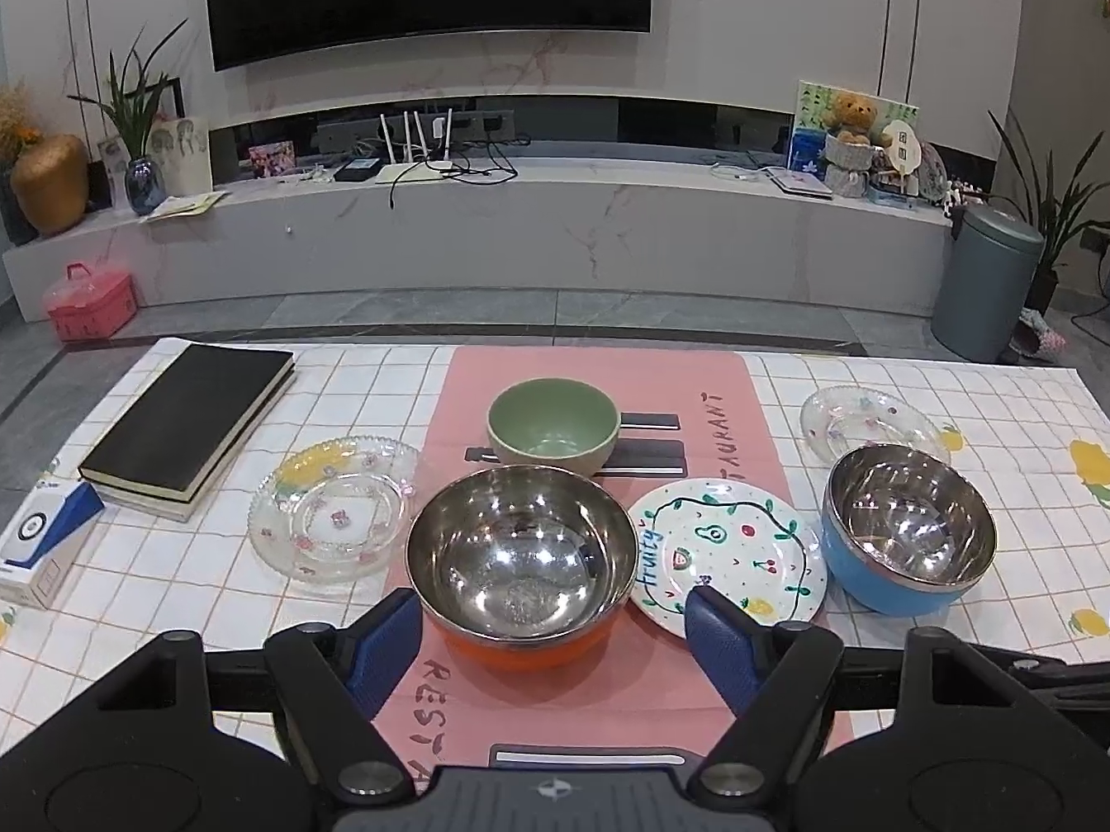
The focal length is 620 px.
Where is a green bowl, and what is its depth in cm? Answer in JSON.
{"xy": [552, 425], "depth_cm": 47.7}
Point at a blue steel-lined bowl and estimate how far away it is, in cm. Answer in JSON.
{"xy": [909, 532], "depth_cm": 36.8}
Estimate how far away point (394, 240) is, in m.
1.511
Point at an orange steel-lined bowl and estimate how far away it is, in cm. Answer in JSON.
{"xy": [520, 561], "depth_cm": 36.0}
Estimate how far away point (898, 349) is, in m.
1.406
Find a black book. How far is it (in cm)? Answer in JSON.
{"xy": [192, 416], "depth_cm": 49.4}
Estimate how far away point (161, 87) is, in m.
1.346
